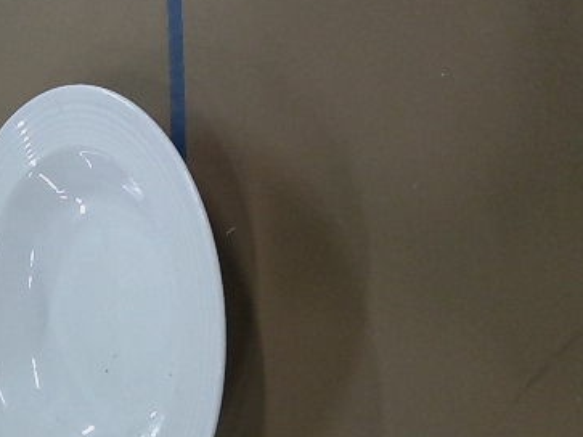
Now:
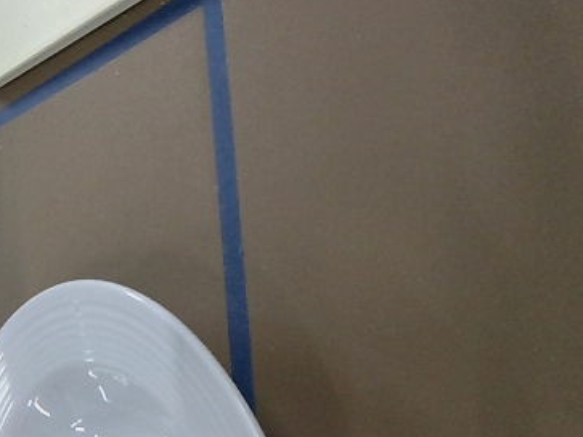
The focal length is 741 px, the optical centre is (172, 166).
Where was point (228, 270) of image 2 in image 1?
[173, 82]
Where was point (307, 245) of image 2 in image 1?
[228, 59]
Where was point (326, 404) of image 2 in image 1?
[234, 166]
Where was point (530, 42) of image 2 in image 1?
out of view
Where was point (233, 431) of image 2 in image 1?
[168, 172]
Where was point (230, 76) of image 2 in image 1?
out of view
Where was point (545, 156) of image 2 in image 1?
out of view
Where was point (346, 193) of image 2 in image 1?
[256, 21]
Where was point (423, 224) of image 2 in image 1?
[303, 39]
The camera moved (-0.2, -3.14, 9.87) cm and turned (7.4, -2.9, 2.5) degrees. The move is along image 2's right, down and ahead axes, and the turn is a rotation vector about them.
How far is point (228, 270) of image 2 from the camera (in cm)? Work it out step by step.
In image 1: (173, 82)
Lens distortion: small
Without the rotation = (173, 82) rotated by (-7.4, 2.9, -2.5) degrees = (209, 177)
Disparity in y = 177 − 270 = -93 px
Pixels from centre = 177 − 166 = 11 px
Depth = (focal length × move down − pixels from centre × move ahead) ÷ disparity = (741 × (-3.14) − 11 × 9.87) ÷ (-93) = (-2326.74 − 108.57) ÷ (-93) = -2435.31 ÷ (-93) = 26.2 cm
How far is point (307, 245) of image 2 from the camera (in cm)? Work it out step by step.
In image 1: (228, 59)
Lens distortion: small
Without the rotation = (228, 59) rotated by (-7.4, 2.9, -2.5) degrees = (263, 152)
Disparity in y = 152 − 245 = -93 px
Pixels from centre = 152 − 166 = -14 px
Depth = (focal length × move down − pixels from centre × move ahead) ÷ disparity = (741 × (-3.14) − (-14) × 9.87) ÷ (-93) = (-2326.74 − (-138.18)) ÷ (-93) = -2188.56 ÷ (-93) = 23.5 cm
